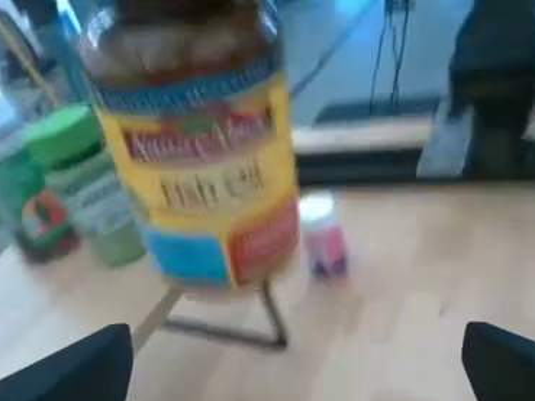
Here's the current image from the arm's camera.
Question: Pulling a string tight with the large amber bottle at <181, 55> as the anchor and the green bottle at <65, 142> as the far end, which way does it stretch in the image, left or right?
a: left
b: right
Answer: a

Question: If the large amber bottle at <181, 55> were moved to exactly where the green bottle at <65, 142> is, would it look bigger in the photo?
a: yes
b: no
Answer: b

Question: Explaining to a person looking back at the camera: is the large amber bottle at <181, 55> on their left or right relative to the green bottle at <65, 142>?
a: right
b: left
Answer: b

